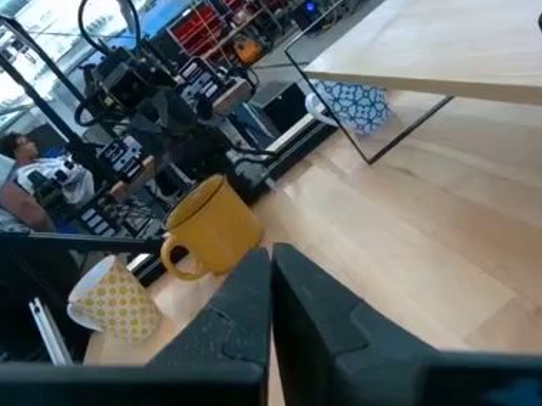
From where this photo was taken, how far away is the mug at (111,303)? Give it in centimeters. 60.1 centimeters.
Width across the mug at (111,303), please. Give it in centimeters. 12.1 centimeters.
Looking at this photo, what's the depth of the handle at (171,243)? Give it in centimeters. 61.8 centimeters.
